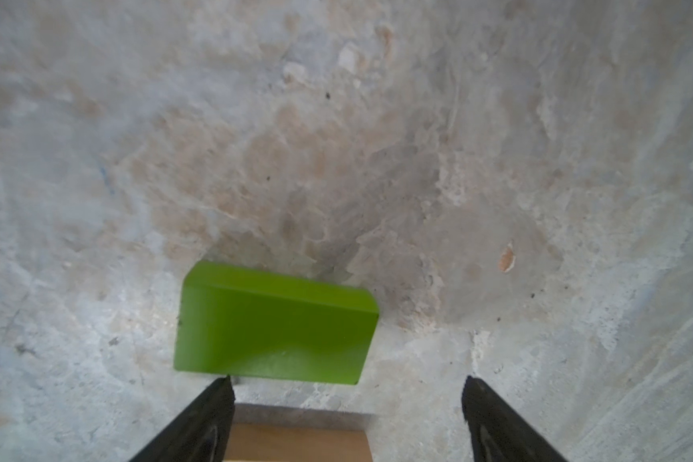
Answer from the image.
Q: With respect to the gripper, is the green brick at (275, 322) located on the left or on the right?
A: left
